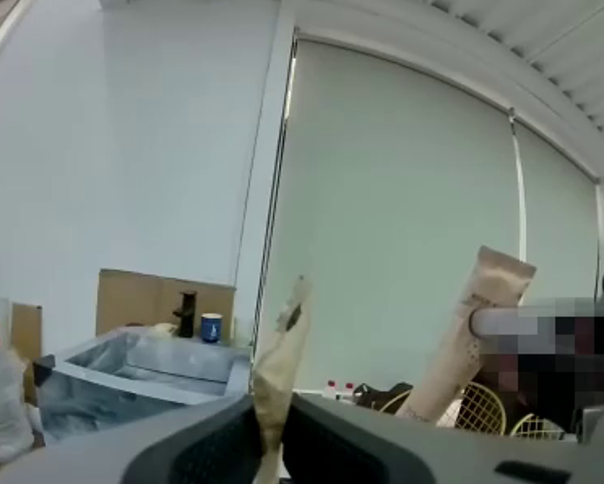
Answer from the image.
Input: Does the point at (349, 265) fall at a range of less than 80 inches from the camera?
1: Yes
2: No
Output: 1
Input: Check whether the distance from the camera to the tap @ (182, 315) exceeds 48 inches.
1: No
2: Yes
Output: 1
Input: Tell me how far into the scene the blue cup @ (213, 328) sits, measured from the camera.
1: 31.0 inches
2: 177.2 inches
3: 55.5 inches
4: 99.1 inches
Output: 1
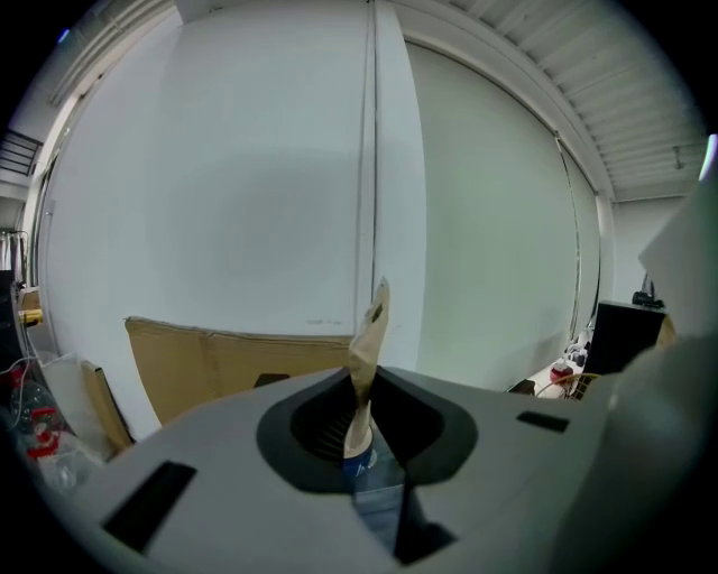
Input: Does the point at (375, 197) fall at a range of less than 20 inches from the camera?
1: No
2: Yes
Output: 2
Input: Check whether the distance from the camera to the point at (470, 229) exceeds 41 inches.
1: No
2: Yes
Output: 1
Input: Tell me how far into the scene the point at (212, 376) sits, measured from the camera.
1: 9.8 inches
2: 19.7 inches
3: 39.6 inches
Output: 1
